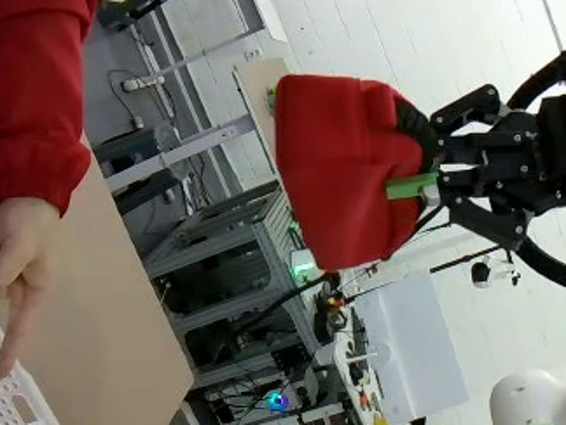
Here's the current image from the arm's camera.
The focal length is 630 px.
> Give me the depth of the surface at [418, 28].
3.789 m
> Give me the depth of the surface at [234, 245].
2.483 m
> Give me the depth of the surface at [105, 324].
0.876 m
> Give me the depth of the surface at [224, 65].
4.084 m
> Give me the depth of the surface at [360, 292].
2.884 m
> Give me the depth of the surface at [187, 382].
1.057 m
